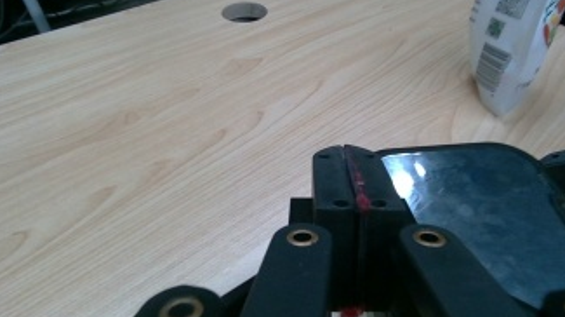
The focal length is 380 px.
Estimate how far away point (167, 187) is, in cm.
23.7
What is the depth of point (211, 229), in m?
0.217
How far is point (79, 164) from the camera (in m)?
0.248
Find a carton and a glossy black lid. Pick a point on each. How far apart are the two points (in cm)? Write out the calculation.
Carton: at (524, 21), depth ≈ 26.1 cm
Glossy black lid: at (494, 209), depth ≈ 10.0 cm
Offset in the image plane ≈ 14.9 cm
Depth offset = 26.1 - 10.0 = 16.1 cm
Straight-line distance = sqrt(offset in the image plane^2 + depth offset^2) = sqrt(14.9^2 + 16.1^2) = 21.9 cm
